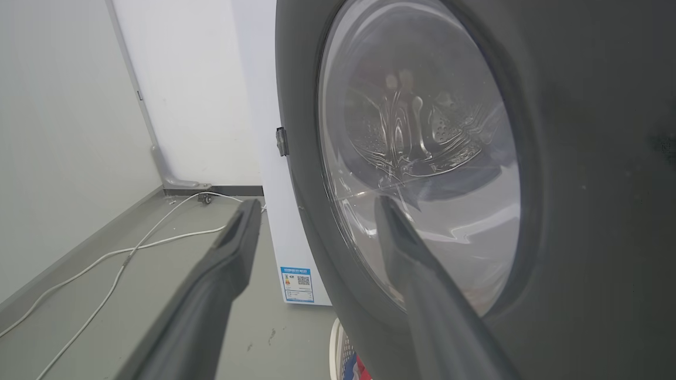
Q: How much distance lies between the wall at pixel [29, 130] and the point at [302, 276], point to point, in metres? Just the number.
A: 0.832
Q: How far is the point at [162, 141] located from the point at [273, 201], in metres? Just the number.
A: 0.906
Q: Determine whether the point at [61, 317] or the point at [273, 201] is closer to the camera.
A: point at [273, 201]
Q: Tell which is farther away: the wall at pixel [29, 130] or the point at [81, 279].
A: point at [81, 279]
